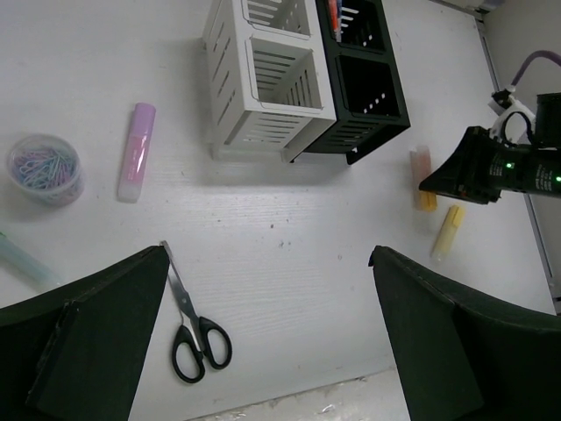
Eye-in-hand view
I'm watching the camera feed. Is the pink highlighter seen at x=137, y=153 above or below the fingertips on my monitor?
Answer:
Above.
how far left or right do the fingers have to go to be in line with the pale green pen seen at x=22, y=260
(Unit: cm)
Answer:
24 to the left
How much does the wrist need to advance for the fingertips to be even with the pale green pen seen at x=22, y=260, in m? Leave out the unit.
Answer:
0.09
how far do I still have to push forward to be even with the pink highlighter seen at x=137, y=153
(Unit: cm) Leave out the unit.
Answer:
22
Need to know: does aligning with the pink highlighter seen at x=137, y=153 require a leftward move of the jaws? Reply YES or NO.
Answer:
YES.
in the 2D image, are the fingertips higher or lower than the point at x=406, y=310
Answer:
Higher.
